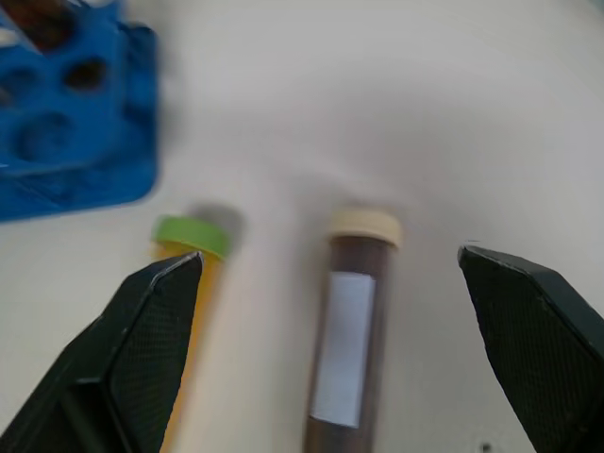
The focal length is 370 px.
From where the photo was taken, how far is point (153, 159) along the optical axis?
205 millimetres

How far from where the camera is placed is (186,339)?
8.7cm

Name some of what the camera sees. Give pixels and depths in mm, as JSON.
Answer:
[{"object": "brown tube", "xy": [347, 342], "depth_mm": 145}]

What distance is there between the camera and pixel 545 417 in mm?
66

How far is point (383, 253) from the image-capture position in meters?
0.157

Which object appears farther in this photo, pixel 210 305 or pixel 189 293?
pixel 210 305

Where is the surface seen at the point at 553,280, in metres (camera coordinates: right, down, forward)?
(0.049, 0.011, 0.070)

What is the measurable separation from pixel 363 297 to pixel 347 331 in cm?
1.5

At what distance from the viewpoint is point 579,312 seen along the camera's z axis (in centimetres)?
6.3

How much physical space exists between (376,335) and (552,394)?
0.084 m

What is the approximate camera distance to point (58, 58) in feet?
0.620

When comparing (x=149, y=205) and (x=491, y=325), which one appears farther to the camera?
(x=149, y=205)

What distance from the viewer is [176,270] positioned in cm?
8.2

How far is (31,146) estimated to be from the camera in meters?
0.170

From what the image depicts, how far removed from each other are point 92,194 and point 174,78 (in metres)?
0.088

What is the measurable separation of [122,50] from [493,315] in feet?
0.688

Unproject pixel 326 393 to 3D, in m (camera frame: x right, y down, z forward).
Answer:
(0.011, 0.064, 0.141)

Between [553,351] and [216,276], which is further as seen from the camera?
[216,276]
